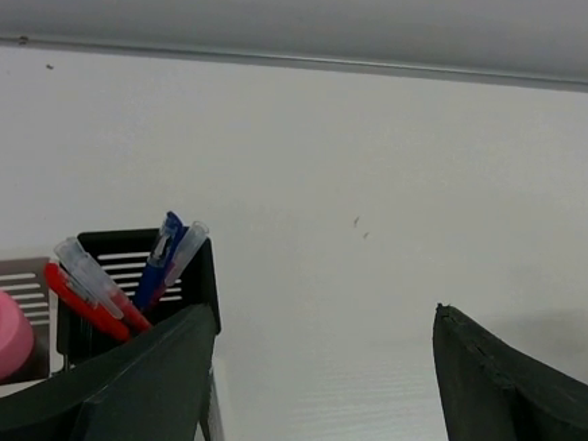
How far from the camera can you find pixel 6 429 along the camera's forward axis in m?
0.066

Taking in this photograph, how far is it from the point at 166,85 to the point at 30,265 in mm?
297

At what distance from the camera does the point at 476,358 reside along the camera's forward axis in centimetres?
9.9

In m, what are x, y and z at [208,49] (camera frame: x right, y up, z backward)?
(-0.098, 0.197, -0.635)

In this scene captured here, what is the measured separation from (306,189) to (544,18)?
0.433 metres

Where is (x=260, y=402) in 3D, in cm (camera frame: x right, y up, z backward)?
(-2.4, -13.5, -38.8)

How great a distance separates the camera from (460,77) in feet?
2.265

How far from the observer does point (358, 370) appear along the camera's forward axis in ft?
1.362

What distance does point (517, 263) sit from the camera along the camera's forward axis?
509mm

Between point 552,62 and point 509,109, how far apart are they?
6.50 inches

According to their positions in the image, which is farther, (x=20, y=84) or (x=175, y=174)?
(x=20, y=84)

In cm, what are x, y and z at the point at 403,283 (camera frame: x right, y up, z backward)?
(10.0, -5.8, -47.1)

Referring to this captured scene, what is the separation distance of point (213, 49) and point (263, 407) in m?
0.425

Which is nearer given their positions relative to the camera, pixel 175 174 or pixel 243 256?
pixel 243 256

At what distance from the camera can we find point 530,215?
21.66 inches

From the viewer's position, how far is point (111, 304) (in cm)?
31.1

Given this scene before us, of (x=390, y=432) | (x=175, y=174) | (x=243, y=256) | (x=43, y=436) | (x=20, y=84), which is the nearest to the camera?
(x=43, y=436)

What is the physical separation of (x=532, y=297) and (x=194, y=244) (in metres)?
0.335

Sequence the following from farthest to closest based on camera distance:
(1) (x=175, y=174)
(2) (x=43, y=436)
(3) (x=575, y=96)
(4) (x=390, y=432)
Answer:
(3) (x=575, y=96)
(1) (x=175, y=174)
(4) (x=390, y=432)
(2) (x=43, y=436)

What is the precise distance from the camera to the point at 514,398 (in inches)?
3.08

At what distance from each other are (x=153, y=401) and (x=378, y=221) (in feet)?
1.370

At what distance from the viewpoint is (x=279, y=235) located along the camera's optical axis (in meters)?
0.480

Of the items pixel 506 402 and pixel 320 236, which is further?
pixel 320 236
